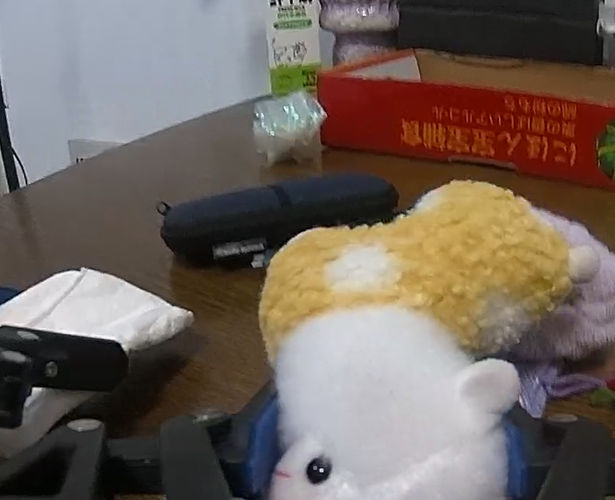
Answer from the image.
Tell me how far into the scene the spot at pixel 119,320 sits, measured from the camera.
Estimated at 213 mm.
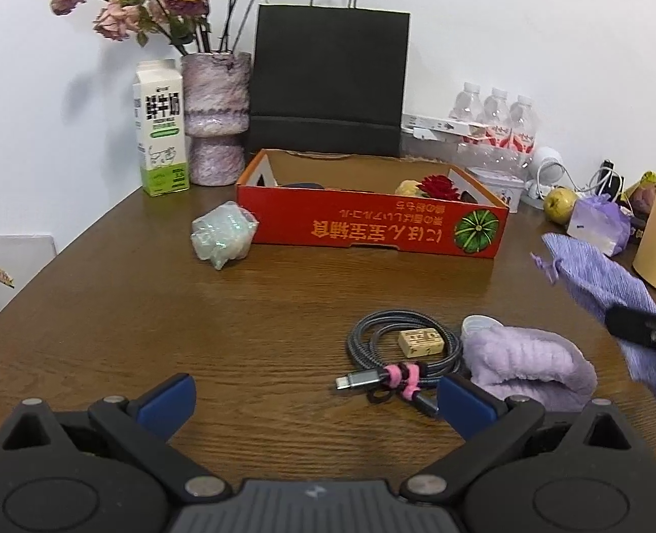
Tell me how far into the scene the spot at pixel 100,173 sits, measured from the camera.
Estimated at 724 mm.
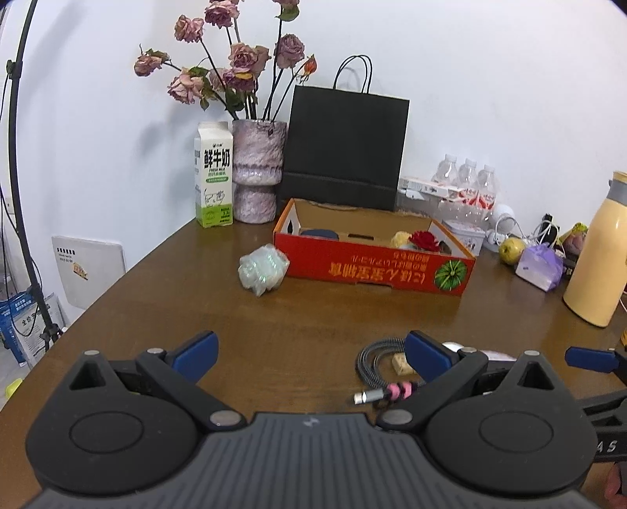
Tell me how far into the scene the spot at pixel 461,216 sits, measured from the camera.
Estimated at 687 mm.
